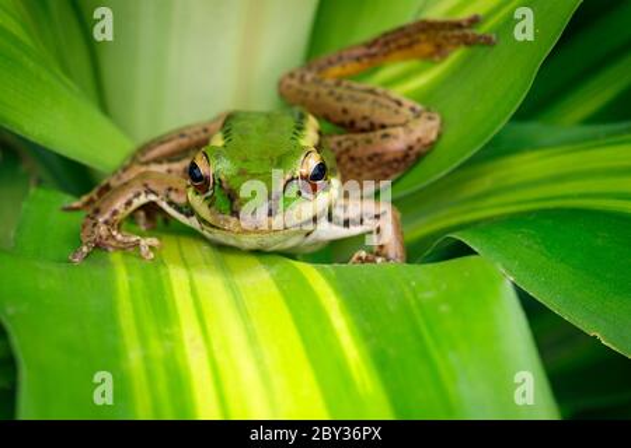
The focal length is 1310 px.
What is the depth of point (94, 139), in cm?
14.4
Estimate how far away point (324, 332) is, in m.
0.12
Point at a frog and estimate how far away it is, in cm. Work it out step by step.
Location: (288, 158)
Opposite edges: (73, 255), (494, 41)
Size in pixels = √((494 − 73)² + (255 − 41)²) = 472 px
Real size ≈ 5.4 cm
Distance = focal length × real size ÷ size in pixels = 1310 × 5.4 ÷ 472 = 15.0 cm
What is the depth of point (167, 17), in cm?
14.6
